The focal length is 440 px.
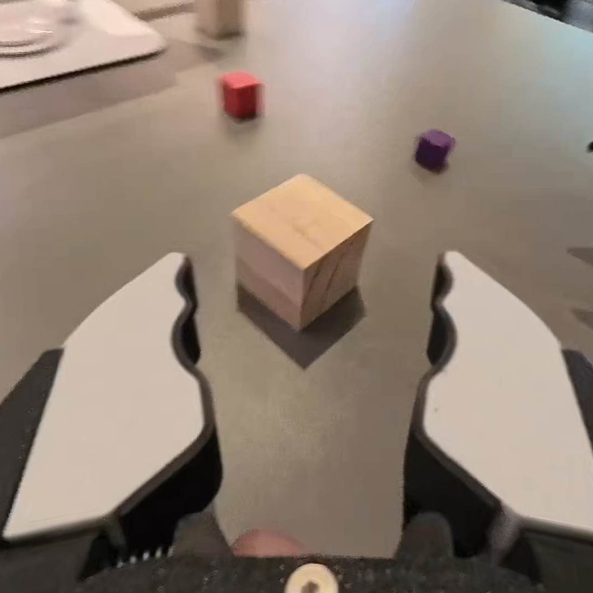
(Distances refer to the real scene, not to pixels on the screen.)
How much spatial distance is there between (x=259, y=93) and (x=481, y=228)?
0.21m

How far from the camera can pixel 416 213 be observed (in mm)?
302

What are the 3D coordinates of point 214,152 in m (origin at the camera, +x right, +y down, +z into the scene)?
(-0.059, -0.109, 0.333)

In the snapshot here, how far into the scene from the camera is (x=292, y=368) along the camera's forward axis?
0.729 ft

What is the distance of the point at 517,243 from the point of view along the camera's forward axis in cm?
28.8

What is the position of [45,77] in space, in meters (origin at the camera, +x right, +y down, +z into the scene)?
(-0.210, -0.187, 0.384)

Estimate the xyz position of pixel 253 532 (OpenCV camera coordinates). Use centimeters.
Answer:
(-1.5, 9.1, 17.6)

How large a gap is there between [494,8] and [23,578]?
0.74m

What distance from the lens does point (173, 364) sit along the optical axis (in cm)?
8.7

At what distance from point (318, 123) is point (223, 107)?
3.19 inches

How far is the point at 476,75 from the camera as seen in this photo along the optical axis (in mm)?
446

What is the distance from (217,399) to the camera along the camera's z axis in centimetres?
21.1

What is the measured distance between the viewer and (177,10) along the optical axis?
497mm

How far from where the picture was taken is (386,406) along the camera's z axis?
0.21 metres

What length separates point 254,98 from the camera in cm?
36.0
